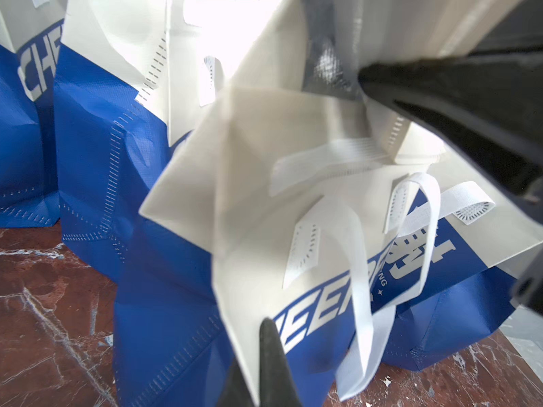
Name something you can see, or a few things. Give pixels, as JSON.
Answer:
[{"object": "loose handles", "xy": [365, 282]}]

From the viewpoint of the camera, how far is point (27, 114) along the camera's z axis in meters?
0.163

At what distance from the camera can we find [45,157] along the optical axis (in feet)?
0.637

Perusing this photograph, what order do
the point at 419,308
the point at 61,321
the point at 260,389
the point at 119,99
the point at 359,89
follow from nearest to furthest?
the point at 260,389, the point at 359,89, the point at 119,99, the point at 61,321, the point at 419,308

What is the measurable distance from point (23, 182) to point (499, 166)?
32.6cm

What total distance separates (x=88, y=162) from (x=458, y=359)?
1.915 ft

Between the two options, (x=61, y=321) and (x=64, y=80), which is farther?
(x=61, y=321)

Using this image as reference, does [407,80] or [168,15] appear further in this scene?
[168,15]

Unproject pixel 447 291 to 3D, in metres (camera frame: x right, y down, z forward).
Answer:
(0.173, 0.082, 0.235)

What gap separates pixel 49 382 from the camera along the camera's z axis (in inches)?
6.59

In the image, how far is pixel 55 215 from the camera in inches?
9.55

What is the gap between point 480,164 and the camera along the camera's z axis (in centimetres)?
8.1

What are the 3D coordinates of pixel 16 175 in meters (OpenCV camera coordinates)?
(-0.225, -0.023, 0.189)

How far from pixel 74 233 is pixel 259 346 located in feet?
0.795

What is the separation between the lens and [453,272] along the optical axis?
0.226 m

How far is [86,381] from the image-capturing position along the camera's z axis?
0.177 meters

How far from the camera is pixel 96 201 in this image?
0.643 ft

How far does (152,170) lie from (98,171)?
0.191 feet
